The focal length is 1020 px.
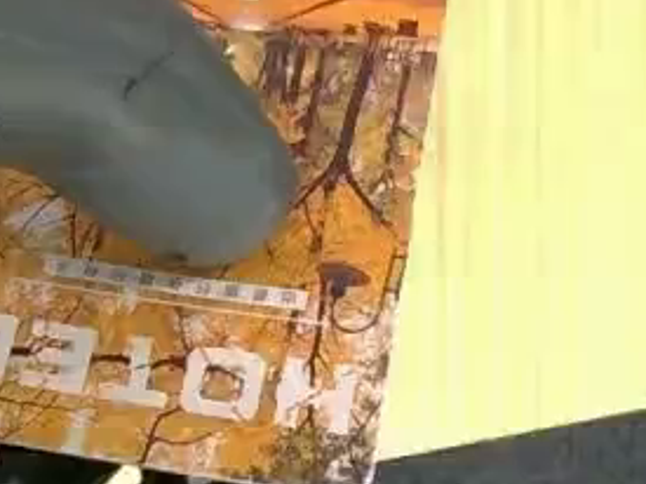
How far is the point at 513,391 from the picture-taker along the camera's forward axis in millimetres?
277

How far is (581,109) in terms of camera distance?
0.918 feet

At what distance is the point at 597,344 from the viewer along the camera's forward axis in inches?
11.44

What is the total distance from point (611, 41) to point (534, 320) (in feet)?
0.254

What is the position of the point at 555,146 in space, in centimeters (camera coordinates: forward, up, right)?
(27.7, 2.4, 6.1)

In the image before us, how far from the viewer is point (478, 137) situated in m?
0.264

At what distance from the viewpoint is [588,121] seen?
28.2 cm

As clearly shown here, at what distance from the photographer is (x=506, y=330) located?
0.274 m

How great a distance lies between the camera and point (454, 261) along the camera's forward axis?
26.4 cm

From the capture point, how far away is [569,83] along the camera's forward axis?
0.277 metres

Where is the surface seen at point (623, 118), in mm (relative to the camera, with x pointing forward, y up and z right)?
(287, 33, 82)
